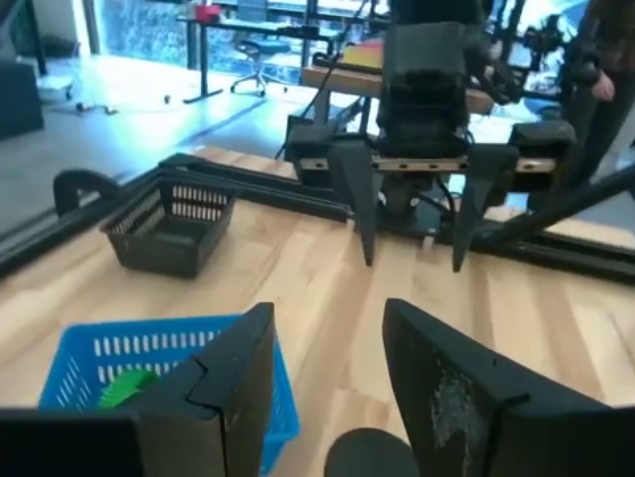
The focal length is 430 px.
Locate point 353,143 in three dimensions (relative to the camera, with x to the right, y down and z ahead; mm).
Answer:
(24, -65, 296)

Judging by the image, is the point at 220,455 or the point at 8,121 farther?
the point at 8,121

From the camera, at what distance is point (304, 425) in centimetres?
32.0

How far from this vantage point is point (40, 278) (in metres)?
0.432

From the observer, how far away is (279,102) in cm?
463.4

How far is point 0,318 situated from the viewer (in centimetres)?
37.6

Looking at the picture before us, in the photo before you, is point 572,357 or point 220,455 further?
point 572,357

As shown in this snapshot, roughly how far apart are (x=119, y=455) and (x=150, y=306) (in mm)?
413

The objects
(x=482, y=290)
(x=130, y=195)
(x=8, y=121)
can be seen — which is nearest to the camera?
(x=482, y=290)

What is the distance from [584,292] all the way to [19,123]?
3.746 m

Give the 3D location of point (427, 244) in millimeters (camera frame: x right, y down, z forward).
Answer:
(145, 8, 574)

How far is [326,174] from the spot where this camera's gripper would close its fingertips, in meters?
0.229

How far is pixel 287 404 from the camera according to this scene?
266mm

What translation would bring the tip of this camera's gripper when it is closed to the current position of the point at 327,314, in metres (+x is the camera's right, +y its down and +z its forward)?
(0.005, 0.057, 0.327)

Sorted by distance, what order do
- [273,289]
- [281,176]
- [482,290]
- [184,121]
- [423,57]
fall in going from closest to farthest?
[423,57], [273,289], [482,290], [281,176], [184,121]

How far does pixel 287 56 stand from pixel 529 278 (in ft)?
14.989

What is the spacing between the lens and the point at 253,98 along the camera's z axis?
4.710m

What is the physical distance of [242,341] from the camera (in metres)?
0.079

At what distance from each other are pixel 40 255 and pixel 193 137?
3.193 m

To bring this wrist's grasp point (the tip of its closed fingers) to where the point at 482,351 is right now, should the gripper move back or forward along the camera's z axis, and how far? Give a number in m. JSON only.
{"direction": "back", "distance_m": 0.033}

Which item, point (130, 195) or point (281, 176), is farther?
point (281, 176)

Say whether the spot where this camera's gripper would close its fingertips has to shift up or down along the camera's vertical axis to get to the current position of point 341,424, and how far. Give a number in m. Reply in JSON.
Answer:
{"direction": "down", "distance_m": 0.121}

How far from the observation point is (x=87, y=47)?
4.839m

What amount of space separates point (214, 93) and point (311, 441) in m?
4.865

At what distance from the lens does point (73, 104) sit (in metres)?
3.782

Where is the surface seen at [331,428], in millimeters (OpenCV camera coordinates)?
(10, 143, 321)

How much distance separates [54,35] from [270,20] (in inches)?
94.80
